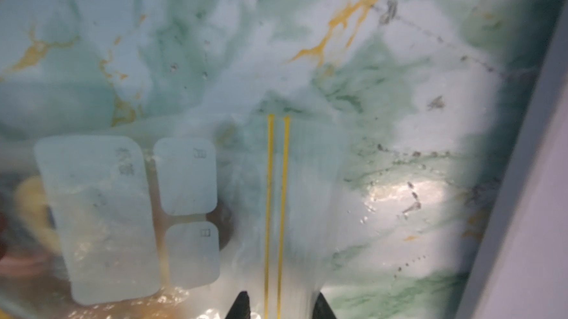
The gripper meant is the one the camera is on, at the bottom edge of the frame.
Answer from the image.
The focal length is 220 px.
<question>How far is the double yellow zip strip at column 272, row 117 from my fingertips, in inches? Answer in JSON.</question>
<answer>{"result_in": 2.9}</answer>
